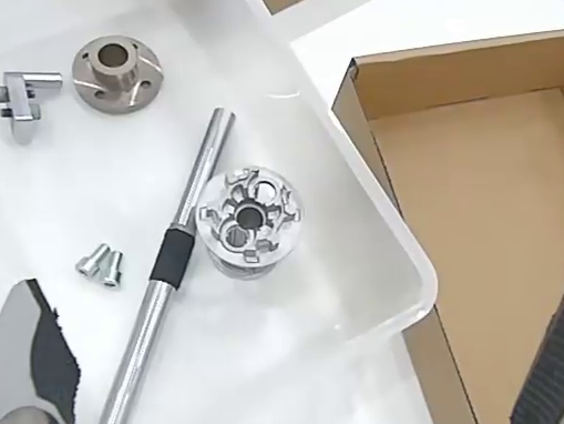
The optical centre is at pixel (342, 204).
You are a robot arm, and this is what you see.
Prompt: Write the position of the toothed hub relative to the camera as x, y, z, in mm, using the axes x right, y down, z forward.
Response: [-49, -6, 294]

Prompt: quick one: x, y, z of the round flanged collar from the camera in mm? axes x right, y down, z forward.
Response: [-139, -96, 334]

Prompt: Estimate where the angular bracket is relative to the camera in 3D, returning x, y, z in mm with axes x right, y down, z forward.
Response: [-192, -83, 323]

